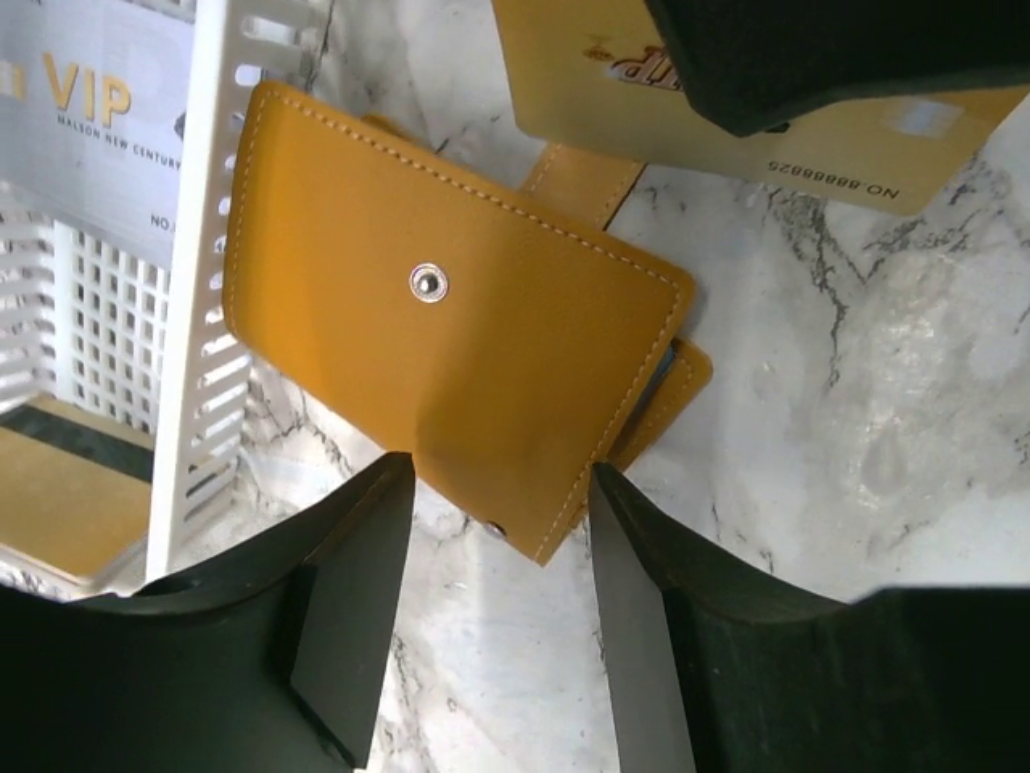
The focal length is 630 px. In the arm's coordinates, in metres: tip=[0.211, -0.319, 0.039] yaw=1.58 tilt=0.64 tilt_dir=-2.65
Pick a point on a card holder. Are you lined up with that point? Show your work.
Card holder: at (470, 322)
Going straight down, the gripper lands at: (498, 467)
Offset right in the image ≈ -0.005 m
Offset up in the image ≈ 0.035 m
Image right, in the arm's axes = (cos(yaw), sin(yaw)) = (cos(1.58), sin(1.58)) = (-0.009, 1.000)
Image up, in the arm's axes = (-sin(yaw), cos(yaw)) = (-1.000, -0.009)
Move = offset right × image right + offset up × image up = -0.005 × (-0.009, 1.000) + 0.035 × (-1.000, -0.009) = (-0.035, -0.005) m
Target = tip + move = (0.211, -0.319) + (-0.035, -0.005) = (0.176, -0.324) m
Length of the move = √((-0.035)² + (-0.005)²) = 0.035 m
Lined up (within 0.02 m)? 0.035 ≥ 0.02, so no
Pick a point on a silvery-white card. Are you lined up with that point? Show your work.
Silvery-white card: at (94, 73)
Going straight down, the gripper lands at: (498, 467)
Offset right in the image ≈ -0.107 m
Offset up in the image ≈ 0.092 m
Image right, in the arm's axes = (cos(yaw), sin(yaw)) = (cos(1.58), sin(1.58)) = (-0.009, 1.000)
Image up, in the arm's axes = (-sin(yaw), cos(yaw)) = (-1.000, -0.009)
Move = offset right × image right + offset up × image up = -0.107 × (-0.009, 1.000) + 0.092 × (-1.000, -0.009) = (-0.091, -0.108) m
Target = tip + move = (0.211, -0.319) + (-0.091, -0.108) = (0.120, -0.427) m
Length of the move = √((-0.091)² + (-0.108)²) = 0.141 m
Lined up (within 0.02 m)? 0.141 ≥ 0.02, so no
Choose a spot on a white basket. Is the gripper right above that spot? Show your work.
White basket: at (119, 337)
Going straight down, the gripper lands at: (498, 467)
Offset right in the image ≈ -0.141 m
Offset up in the image ≈ 0.018 m
Image right, in the arm's axes = (cos(yaw), sin(yaw)) = (cos(1.58), sin(1.58)) = (-0.009, 1.000)
Image up, in the arm's axes = (-sin(yaw), cos(yaw)) = (-1.000, -0.009)
Move = offset right × image right + offset up × image up = -0.141 × (-0.009, 1.000) + 0.018 × (-1.000, -0.009) = (-0.017, -0.141) m
Target = tip + move = (0.211, -0.319) + (-0.017, -0.141) = (0.194, -0.460) m
Length of the move = √((-0.017)² + (-0.141)²) = 0.142 m
Lined up (within 0.02 m)? 0.142 ≥ 0.02, so no
